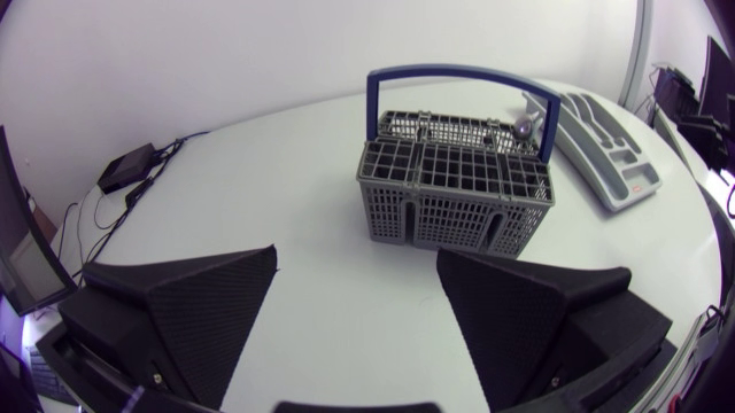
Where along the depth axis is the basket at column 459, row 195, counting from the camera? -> It's about 0.240 m away.
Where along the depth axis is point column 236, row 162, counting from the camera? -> It's about 0.542 m away.
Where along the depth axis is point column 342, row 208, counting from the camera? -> It's about 0.406 m away.
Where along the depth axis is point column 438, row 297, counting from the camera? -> It's about 0.285 m away.
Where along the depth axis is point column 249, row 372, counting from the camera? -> It's about 0.237 m away.
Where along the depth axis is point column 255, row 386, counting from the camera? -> It's about 0.224 m away.
